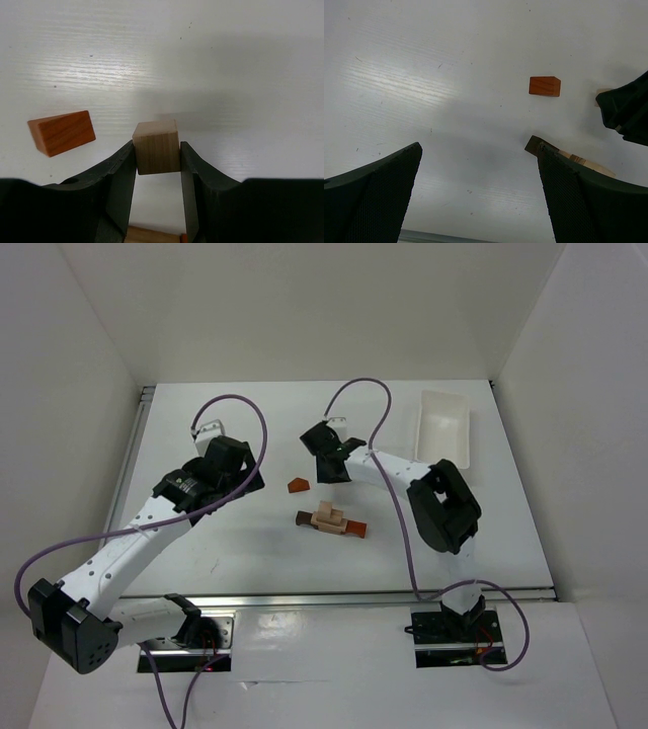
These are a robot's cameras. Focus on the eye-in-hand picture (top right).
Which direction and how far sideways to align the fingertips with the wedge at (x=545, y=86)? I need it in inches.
right by 4.0 in
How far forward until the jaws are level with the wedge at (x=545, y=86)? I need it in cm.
17.4 cm
